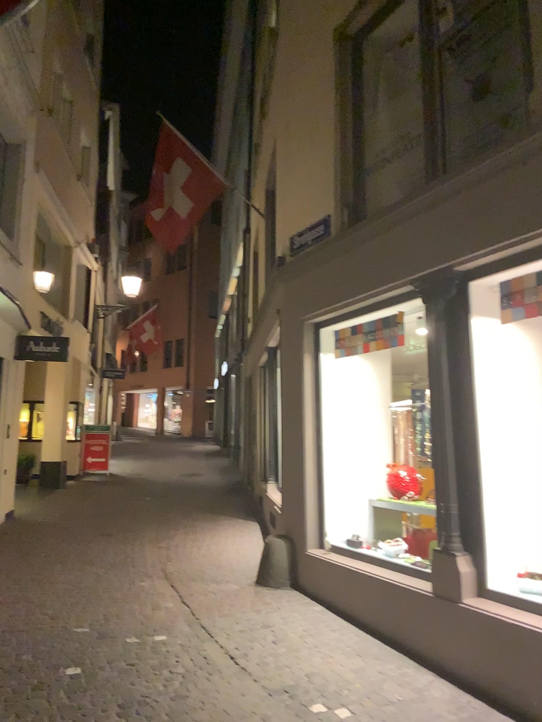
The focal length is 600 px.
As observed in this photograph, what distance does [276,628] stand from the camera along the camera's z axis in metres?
4.64

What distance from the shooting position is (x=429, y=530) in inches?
194

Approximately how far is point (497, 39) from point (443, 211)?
1.16 m

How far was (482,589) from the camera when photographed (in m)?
4.02

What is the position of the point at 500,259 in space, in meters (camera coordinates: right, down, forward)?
(1.50, -0.61, 3.92)

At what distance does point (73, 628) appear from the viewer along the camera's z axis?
4449mm

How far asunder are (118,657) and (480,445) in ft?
9.42

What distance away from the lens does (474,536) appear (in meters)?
4.15

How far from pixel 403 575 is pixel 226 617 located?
57.7 inches

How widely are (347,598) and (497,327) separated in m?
2.49

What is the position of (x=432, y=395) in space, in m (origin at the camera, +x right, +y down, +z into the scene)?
(1.19, 0.31, 4.42)

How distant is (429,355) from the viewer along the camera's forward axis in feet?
14.8

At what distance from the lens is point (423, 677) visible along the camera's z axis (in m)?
3.95

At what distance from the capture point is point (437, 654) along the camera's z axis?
404cm

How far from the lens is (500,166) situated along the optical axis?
12.4ft

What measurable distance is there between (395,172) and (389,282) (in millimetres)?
916

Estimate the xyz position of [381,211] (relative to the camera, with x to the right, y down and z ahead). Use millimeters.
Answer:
(907, -1157, 4898)
